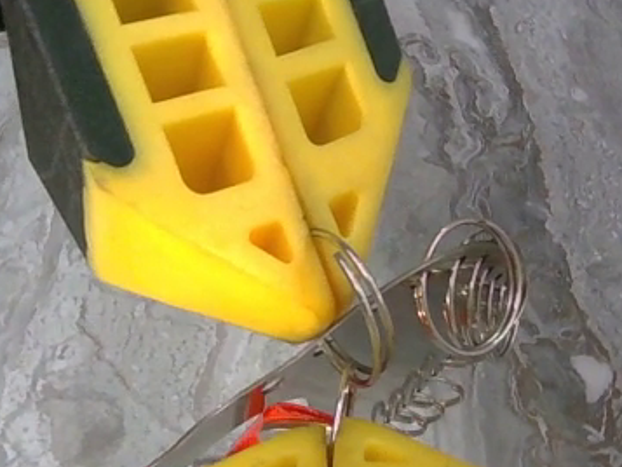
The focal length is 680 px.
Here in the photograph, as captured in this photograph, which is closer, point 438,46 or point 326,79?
point 326,79

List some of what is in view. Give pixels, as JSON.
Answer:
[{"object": "silvery coil", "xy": [467, 288]}, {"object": "ring", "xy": [356, 298]}, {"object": "red key", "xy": [269, 413]}]

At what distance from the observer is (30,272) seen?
1.000ft

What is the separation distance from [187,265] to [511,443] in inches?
9.25

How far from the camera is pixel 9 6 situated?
0.289 feet

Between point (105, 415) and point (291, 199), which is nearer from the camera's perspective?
point (291, 199)

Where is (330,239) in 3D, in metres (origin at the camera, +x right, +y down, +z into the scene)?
(0.003, 0.001, 0.094)

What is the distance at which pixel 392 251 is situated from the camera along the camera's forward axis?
331 millimetres

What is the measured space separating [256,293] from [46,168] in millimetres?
44

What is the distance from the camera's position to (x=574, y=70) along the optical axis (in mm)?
415

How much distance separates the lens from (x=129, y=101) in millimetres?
85

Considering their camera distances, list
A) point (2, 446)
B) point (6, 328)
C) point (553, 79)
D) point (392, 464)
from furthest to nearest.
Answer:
point (553, 79), point (6, 328), point (2, 446), point (392, 464)

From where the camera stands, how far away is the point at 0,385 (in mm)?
277

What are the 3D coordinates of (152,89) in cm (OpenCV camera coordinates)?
(-2.2, -2.0, 9.2)

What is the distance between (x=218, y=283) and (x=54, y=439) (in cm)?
20.9

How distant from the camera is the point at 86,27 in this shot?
84 mm

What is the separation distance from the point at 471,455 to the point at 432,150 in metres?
0.160

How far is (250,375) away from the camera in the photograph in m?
0.290
